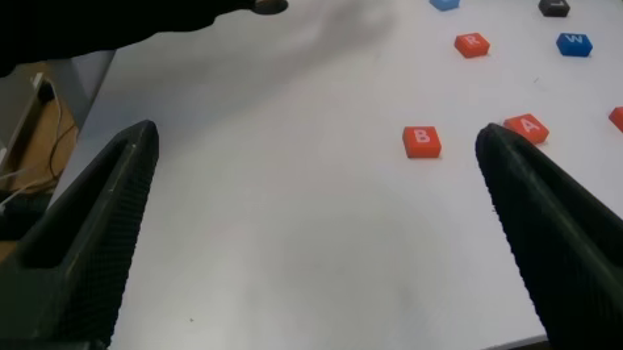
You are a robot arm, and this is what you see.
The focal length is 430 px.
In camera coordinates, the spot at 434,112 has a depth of 0.464 meters.
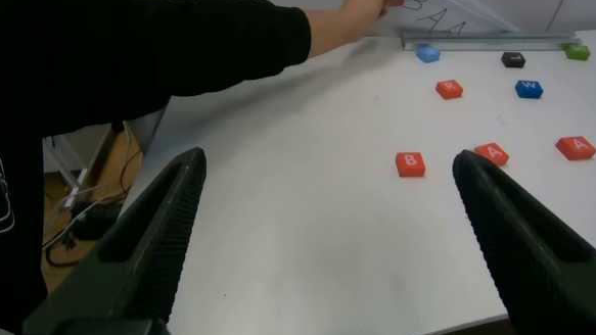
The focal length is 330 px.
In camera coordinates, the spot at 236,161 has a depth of 0.438 meters.
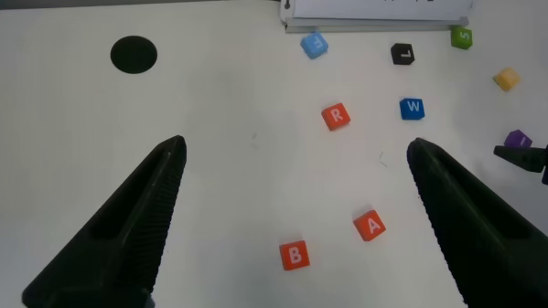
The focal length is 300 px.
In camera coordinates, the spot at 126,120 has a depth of 0.367 meters.
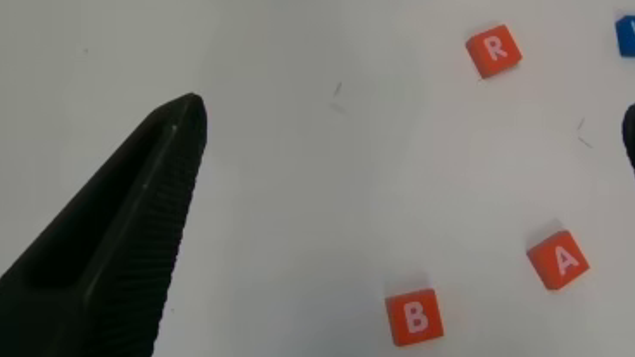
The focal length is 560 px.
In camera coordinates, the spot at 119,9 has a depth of 0.379 meters.
